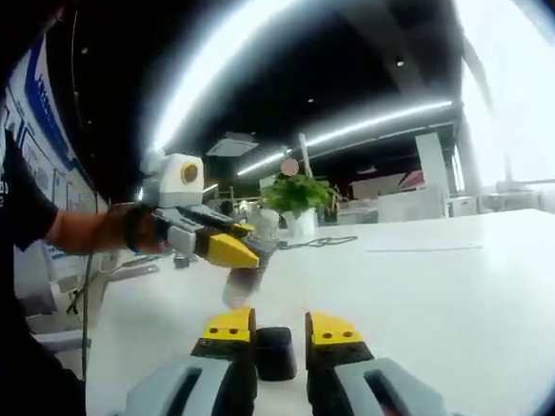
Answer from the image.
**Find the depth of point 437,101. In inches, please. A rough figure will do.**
105 in

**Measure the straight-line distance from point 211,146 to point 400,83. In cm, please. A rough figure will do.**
392 cm

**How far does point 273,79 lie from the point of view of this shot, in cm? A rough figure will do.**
247 cm

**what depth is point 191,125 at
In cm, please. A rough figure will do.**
327 cm

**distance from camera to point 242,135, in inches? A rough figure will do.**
159 in

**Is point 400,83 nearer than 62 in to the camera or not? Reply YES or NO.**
NO

